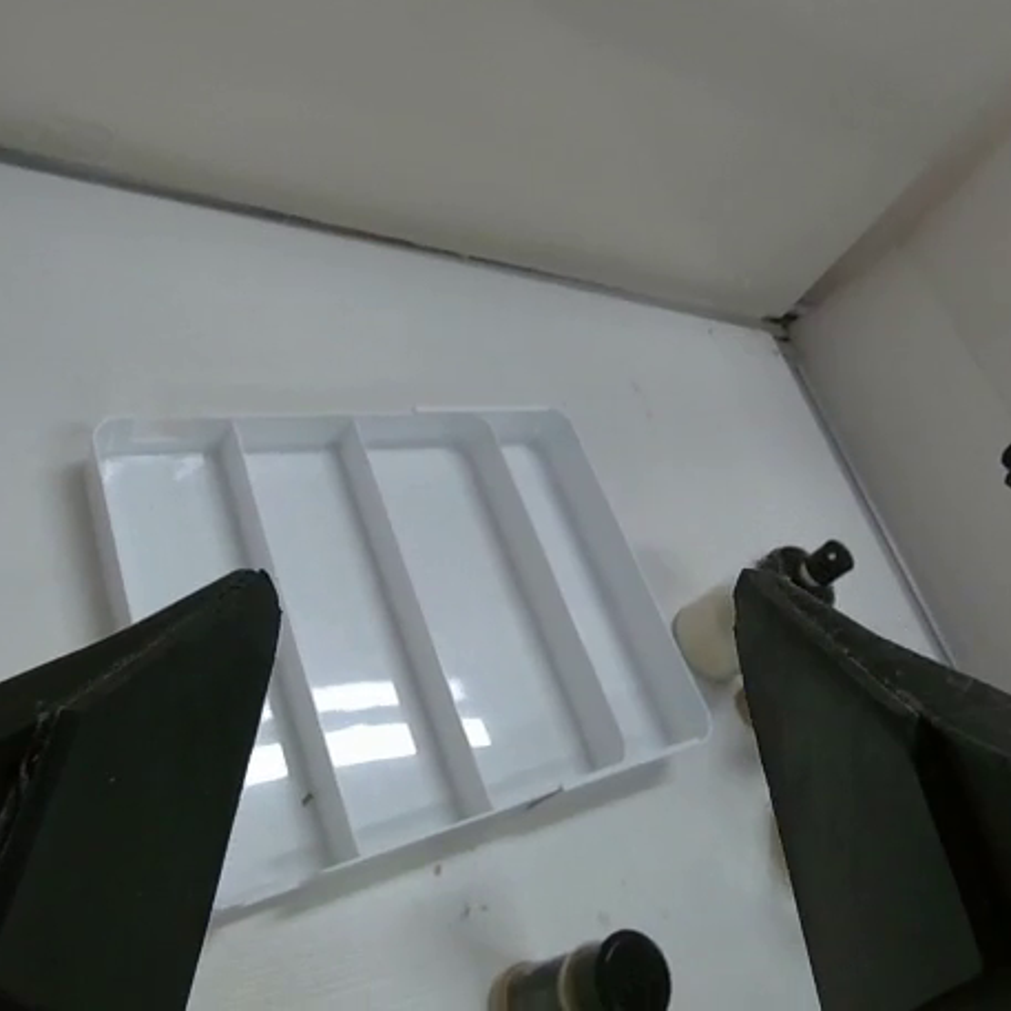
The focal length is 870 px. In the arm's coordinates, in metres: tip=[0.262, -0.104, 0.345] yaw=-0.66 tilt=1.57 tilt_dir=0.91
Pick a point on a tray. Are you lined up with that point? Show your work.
Tray: pixel (478, 662)
Where the gripper would land if lowered straight down: (140, 948)
Error right in the picture ≈ 0.157 m
Error up in the picture ≈ 0.180 m
Picture right, in the arm's axes = (cos(yaw), sin(yaw)) = (cos(-0.66), sin(-0.66)) = (0.790, -0.613)
Picture up, in the arm's axes = (-sin(yaw), cos(yaw)) = (0.613, 0.790)
Move = error right × picture right + error up × picture up = 0.157 × (0.790, -0.613) + 0.180 × (0.613, 0.790) = (0.234, 0.046) m
Goal = tip + move = (0.262, -0.104) + (0.234, 0.046) = (0.496, -0.058) m
Distance to move = √(0.234² + 0.046²) = 0.238 m
Lined up (within 0.02 m)? 0.238 ≥ 0.02, so no
